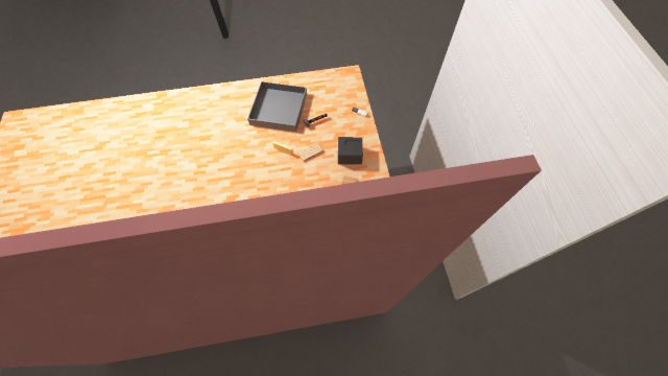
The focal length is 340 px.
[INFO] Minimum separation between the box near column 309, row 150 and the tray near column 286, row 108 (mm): 72
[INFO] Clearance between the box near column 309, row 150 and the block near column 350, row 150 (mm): 44
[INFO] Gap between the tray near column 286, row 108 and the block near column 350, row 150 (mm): 140
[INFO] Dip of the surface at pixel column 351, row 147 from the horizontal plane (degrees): 5
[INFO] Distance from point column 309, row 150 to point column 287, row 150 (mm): 65
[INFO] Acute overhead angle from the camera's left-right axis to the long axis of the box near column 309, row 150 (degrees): 32
